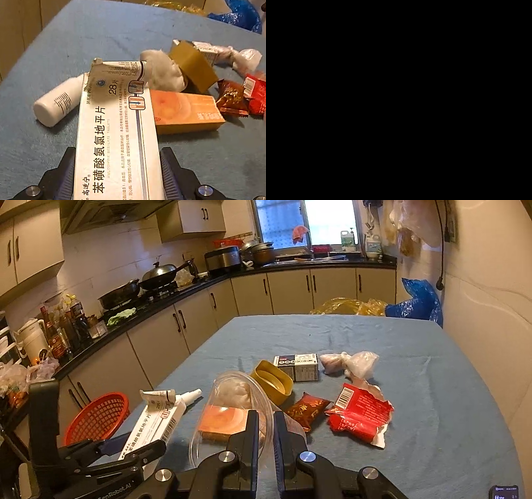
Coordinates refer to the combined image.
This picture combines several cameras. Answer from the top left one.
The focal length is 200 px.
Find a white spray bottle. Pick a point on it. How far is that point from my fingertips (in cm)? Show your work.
Where the fingertips would meet: pixel (118, 151), depth ~ 13.1 cm
White spray bottle: pixel (56, 105), depth ~ 18.3 cm
Forward = object depth - fingertip depth = 18.3 - 13.1 = 5.2 cm
Right of the fingertips ~ -6.0 cm
Down from the fingertips ~ -2.9 cm
Total distance = sqrt(forward**2 + right**2 + down**2) = sqrt(5.2**2 + (-6.0)**2 + (-2.9)**2) = 8.5 cm
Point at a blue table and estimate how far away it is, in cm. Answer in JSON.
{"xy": [17, 144], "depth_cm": 17.5}
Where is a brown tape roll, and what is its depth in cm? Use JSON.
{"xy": [196, 66], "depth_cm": 22.6}
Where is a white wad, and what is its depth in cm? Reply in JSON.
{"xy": [163, 74], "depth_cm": 22.2}
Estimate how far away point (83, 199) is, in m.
0.09
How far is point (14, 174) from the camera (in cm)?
15.2
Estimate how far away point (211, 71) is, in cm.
23.1
